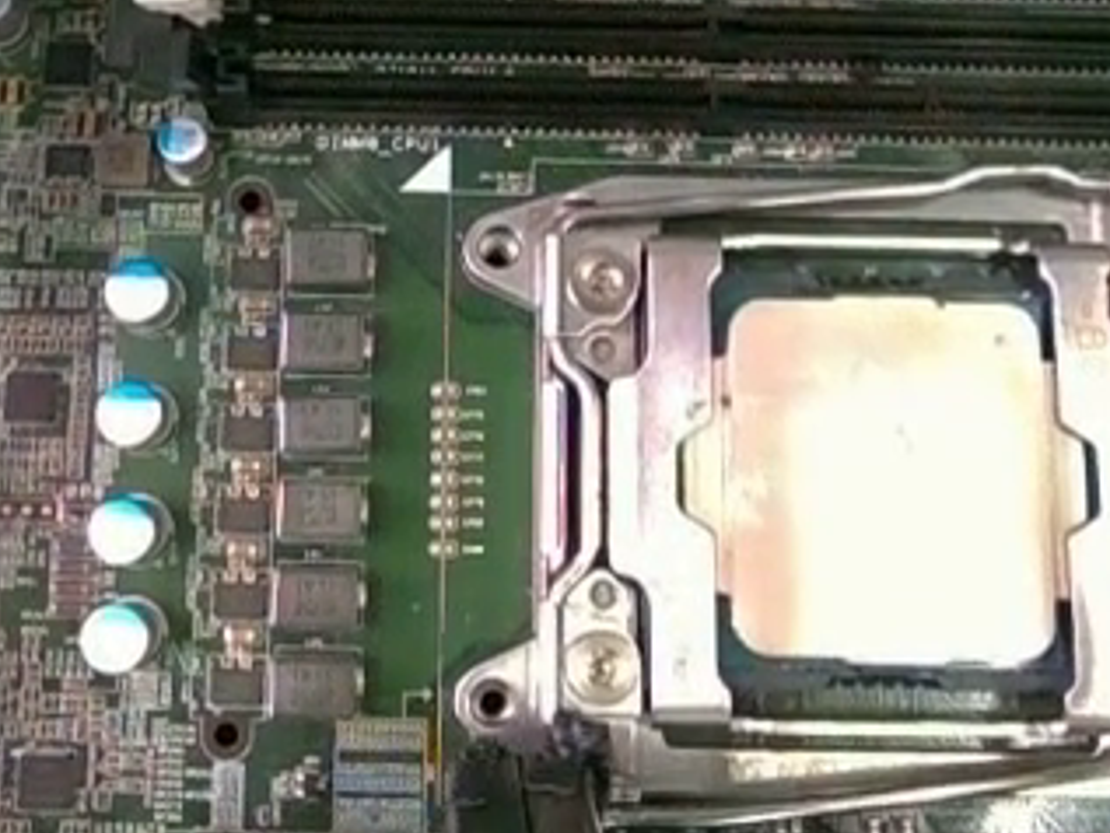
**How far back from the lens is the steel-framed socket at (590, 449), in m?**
0.171 meters

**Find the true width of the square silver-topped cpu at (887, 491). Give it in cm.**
4.6 centimeters

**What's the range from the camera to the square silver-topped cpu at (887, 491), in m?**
0.167 meters

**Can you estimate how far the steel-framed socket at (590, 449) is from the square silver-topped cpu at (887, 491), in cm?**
3.6 centimeters

